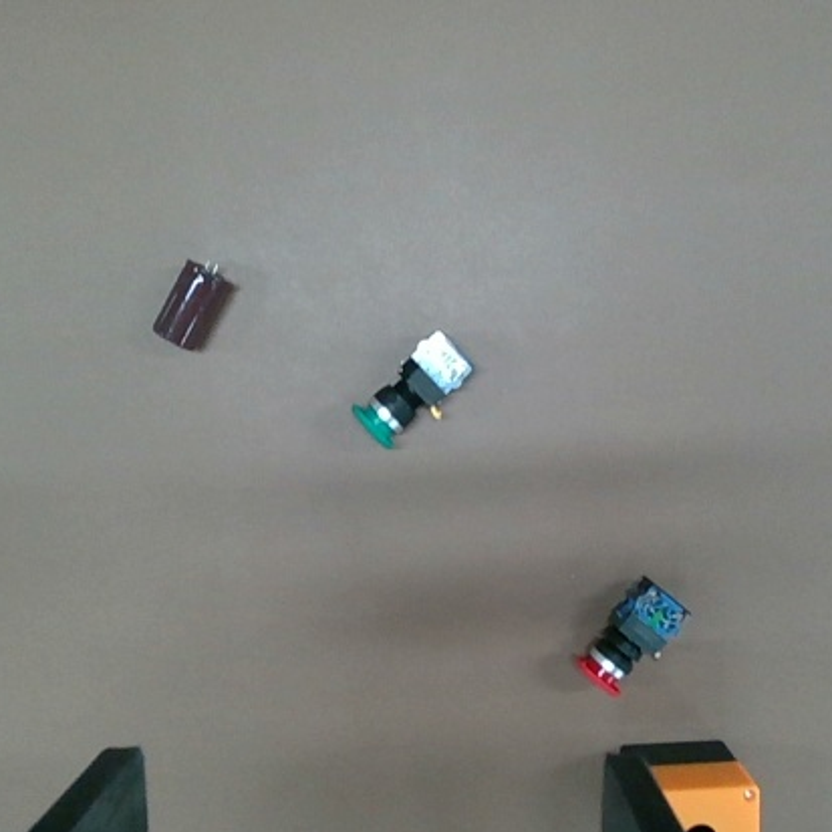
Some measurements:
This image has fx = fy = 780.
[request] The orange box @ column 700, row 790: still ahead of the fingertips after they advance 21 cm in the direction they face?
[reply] Yep
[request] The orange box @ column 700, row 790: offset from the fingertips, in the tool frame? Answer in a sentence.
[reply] Shift 18.6 cm right, 17.4 cm down and 31.6 cm forward.
